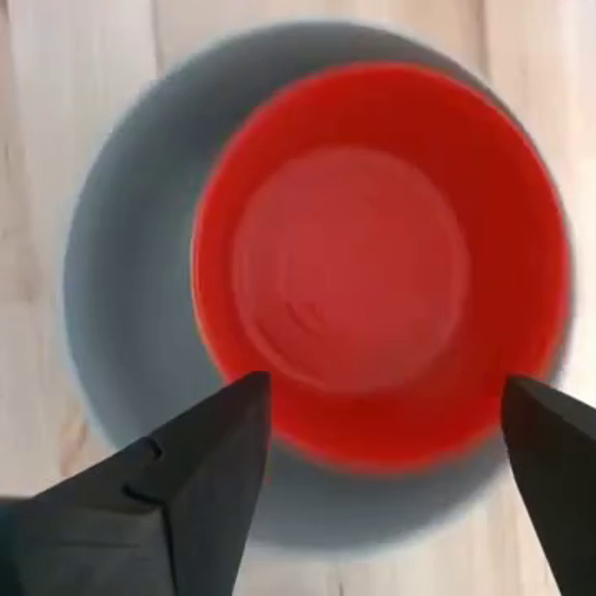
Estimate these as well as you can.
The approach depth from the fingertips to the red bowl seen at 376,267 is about 7.7 cm.
